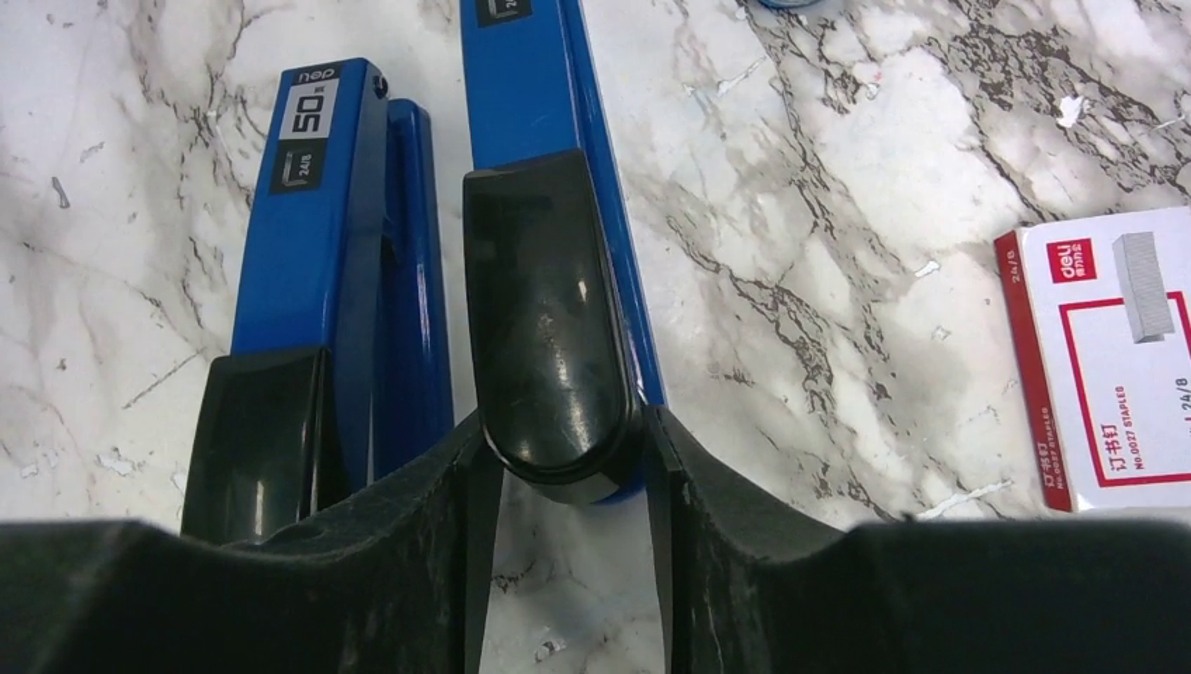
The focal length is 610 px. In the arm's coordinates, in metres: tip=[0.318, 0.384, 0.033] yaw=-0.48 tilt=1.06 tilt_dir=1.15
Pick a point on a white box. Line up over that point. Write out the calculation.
White box: pixel (1093, 270)
Going straight down, the gripper lands at: (577, 418)
Gap right in the image ≈ 0.123 m
Gap up in the image ≈ 0.032 m
Image right, in the arm's axes = (cos(yaw), sin(yaw)) = (cos(-0.48), sin(-0.48)) = (0.887, -0.462)
Image up, in the arm's axes = (-sin(yaw), cos(yaw)) = (0.462, 0.887)
Move = gap right · image right + gap up · image up = 0.123 · (0.887, -0.462) + 0.032 · (0.462, 0.887) = (0.124, -0.028) m
New position = tip + move = (0.318, 0.384) + (0.124, -0.028) = (0.442, 0.356) m
Distance to move = √(0.124² + (-0.028)²) = 0.127 m
Lined up before the move (within 0.02 m)? 0.127 ≥ 0.02, so no
